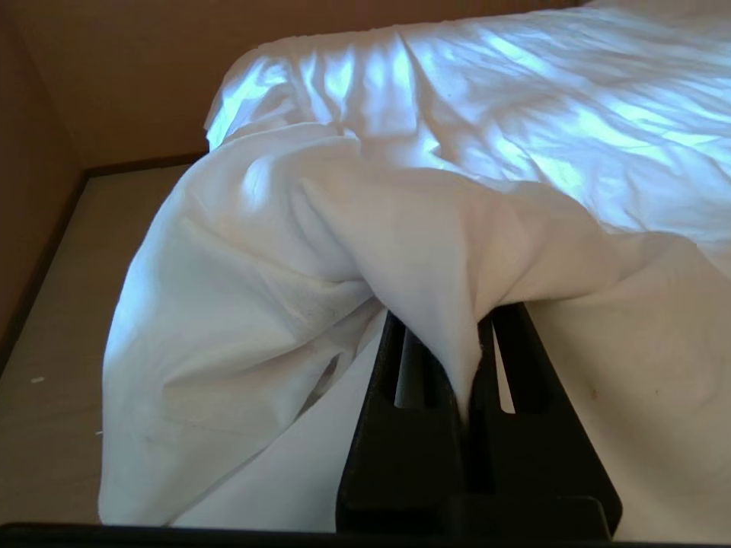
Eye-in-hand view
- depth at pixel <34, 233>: 1679 millimetres
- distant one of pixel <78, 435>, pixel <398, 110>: pixel <78, 435>
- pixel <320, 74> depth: 1104 millimetres
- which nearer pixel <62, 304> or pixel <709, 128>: pixel <709, 128>
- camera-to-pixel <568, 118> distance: 813 millimetres
